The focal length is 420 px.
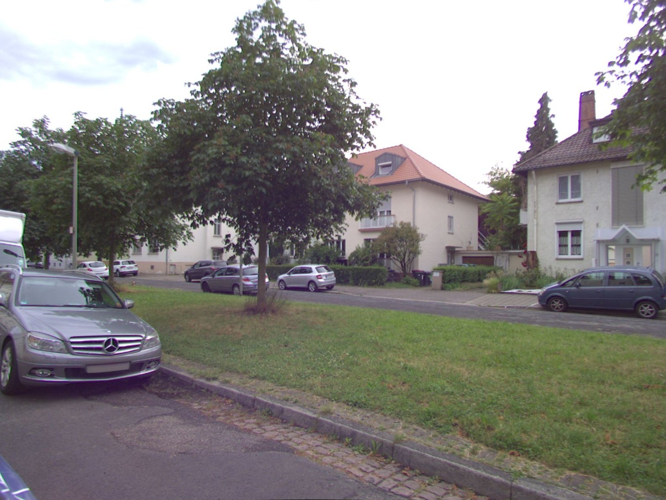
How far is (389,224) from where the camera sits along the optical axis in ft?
97.5

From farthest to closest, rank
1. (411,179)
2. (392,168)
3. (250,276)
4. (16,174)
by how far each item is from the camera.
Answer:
(392,168)
(411,179)
(16,174)
(250,276)

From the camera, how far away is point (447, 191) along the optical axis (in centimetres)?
3169

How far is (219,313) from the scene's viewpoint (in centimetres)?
1116

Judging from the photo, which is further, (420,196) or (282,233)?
(420,196)

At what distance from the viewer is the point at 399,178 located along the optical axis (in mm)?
29497

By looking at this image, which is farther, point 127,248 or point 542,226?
point 542,226

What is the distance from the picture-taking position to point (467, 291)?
23995 mm

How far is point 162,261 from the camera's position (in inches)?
1679

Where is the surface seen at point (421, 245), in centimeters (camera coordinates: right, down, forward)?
(601, -29, 2878)

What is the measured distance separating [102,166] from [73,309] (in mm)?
10789

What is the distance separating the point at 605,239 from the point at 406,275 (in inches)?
428

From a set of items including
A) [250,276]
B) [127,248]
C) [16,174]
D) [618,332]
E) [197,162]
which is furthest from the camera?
[16,174]

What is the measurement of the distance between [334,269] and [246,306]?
14.1 metres

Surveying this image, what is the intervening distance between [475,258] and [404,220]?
22.8 ft

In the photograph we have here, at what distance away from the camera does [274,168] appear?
833cm

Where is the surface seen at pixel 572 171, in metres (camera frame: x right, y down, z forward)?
(12.84, -4.11, 22.81)

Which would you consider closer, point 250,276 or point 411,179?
point 250,276

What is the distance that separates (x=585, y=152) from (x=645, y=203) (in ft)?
12.1

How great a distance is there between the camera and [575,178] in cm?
2288

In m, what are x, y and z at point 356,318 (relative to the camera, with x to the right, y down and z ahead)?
(0.63, 1.75, 10.97)

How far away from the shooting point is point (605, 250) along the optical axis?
857 inches

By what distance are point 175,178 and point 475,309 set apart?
12.7m
